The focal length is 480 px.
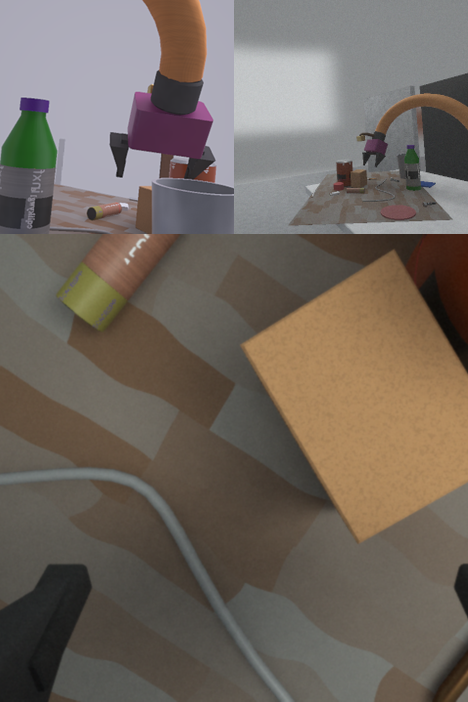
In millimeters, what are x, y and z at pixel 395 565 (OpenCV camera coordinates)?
(65, 39, 188)

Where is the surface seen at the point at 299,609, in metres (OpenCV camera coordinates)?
(0.027, 0.058, 0.193)

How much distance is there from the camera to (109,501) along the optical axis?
7.93 inches

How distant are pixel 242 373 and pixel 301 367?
69 millimetres

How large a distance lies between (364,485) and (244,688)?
11.8 centimetres

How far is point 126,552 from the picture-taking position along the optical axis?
202 mm

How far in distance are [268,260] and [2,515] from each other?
153 millimetres

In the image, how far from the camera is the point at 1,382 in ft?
0.672

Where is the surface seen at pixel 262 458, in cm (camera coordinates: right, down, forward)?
(1.2, -0.4, 19.2)

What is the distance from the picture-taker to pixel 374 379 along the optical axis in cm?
12.3

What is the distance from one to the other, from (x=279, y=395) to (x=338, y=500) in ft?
0.105

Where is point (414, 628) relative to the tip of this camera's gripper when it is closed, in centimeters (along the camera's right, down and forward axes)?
(6.4, 4.0, 7.8)

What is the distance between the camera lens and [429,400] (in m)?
0.121

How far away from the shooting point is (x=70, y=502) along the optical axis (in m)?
0.204

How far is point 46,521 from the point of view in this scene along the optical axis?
0.674 ft

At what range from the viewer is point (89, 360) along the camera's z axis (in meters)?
0.200

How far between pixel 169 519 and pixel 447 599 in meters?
0.116

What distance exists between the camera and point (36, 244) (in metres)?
0.200

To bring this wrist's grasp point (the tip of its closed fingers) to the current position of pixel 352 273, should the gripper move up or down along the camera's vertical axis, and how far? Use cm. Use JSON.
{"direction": "up", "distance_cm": 10.1}

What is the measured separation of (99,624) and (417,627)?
13.2cm
